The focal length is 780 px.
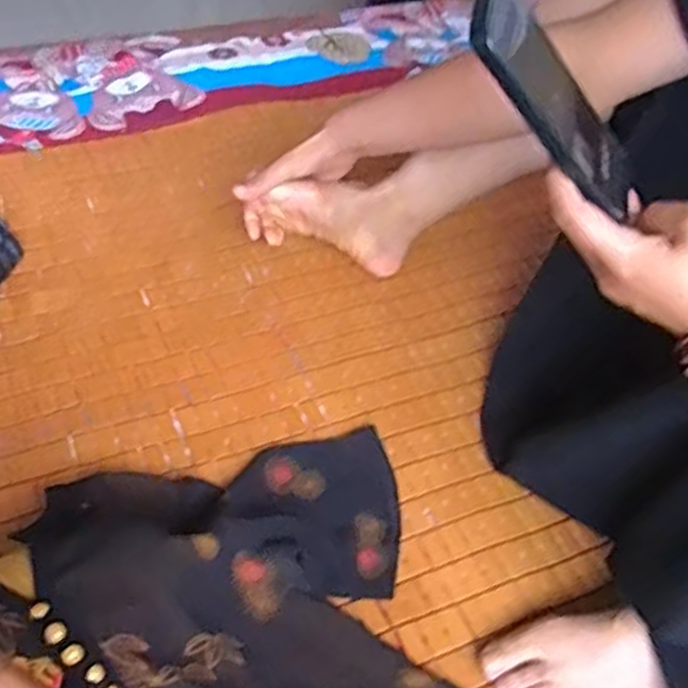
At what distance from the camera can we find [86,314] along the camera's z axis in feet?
2.79

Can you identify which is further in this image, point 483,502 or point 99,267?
point 99,267

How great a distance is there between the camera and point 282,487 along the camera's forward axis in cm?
71.4

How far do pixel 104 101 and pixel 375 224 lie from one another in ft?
1.58

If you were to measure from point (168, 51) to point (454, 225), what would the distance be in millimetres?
544

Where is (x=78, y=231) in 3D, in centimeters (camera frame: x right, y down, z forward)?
(-32.0, -13.5, 93.3)

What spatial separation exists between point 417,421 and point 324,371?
0.365 feet

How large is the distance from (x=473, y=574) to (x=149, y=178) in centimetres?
64.0

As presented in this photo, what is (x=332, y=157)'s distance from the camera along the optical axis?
818mm

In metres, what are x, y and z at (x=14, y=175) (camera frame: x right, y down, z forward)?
(-0.418, -0.213, 0.978)

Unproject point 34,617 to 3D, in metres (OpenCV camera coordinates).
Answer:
(-0.196, 0.173, 0.475)

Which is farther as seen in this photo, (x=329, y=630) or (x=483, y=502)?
(x=483, y=502)

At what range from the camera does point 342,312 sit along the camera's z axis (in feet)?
2.94

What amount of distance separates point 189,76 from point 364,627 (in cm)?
84.4

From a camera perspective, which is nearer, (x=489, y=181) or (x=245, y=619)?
(x=245, y=619)

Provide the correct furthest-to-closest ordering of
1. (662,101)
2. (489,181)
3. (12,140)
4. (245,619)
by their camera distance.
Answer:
(12,140), (489,181), (662,101), (245,619)

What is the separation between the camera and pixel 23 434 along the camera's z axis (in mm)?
730

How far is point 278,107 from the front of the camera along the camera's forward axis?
1139 mm

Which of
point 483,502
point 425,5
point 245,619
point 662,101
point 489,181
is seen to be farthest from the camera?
point 425,5

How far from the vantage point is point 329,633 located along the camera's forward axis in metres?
0.63

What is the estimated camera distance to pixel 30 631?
469 millimetres

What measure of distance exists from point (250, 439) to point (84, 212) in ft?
1.29

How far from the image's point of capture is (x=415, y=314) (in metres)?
0.91
